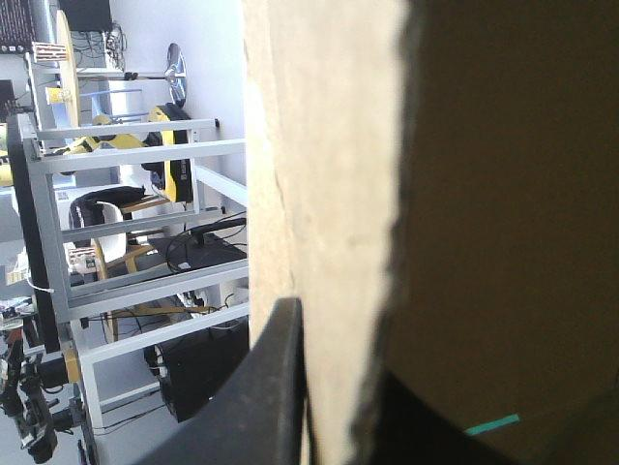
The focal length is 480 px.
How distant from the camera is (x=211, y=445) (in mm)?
63

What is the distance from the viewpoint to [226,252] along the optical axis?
3.186 metres

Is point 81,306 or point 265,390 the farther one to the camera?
point 81,306

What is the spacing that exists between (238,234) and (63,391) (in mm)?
1395

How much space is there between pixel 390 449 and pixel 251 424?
0.064ft

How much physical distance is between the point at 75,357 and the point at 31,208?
2.482 ft

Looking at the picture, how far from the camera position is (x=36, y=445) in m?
2.285

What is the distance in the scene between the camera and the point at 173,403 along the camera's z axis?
8.889ft

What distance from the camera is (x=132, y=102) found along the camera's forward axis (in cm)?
539.6

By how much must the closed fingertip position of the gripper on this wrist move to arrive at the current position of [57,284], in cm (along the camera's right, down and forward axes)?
(-119.2, 33.2, 219.8)

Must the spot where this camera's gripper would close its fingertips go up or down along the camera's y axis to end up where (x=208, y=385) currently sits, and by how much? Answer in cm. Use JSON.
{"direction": "down", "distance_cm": 98.4}

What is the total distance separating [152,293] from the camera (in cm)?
250.3

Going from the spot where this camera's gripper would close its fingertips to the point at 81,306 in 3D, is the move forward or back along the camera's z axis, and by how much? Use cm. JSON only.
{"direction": "forward", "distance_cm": 225.2}

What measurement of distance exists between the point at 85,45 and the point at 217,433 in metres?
6.485

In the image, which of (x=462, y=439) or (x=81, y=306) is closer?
(x=462, y=439)

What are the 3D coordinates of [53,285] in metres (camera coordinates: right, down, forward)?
(-1.203, 0.366, 2.306)

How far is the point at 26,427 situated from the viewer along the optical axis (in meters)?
2.299

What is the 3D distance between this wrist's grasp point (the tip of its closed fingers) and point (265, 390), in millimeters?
43

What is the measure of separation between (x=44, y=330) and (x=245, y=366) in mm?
2566

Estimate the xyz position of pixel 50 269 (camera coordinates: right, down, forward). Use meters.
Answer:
(-1.216, 0.292, 2.304)

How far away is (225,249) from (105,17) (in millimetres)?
3781

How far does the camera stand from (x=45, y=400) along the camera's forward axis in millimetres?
2366

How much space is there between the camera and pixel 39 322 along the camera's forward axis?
2266mm

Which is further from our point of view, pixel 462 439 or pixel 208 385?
pixel 208 385

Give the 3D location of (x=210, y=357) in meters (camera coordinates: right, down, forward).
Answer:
(-0.541, 0.849, 2.729)
